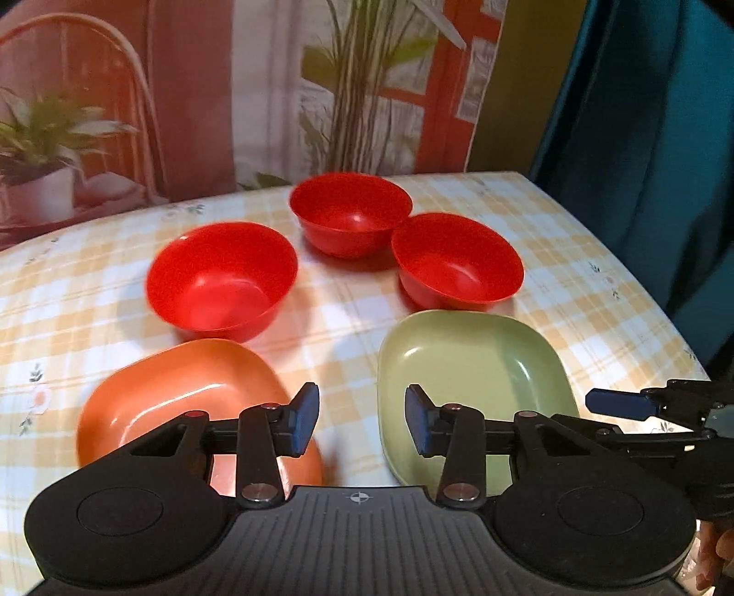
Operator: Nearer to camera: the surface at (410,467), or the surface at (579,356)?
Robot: surface at (410,467)
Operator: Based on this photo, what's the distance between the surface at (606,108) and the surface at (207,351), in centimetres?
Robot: 65
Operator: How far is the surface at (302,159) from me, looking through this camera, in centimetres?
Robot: 43
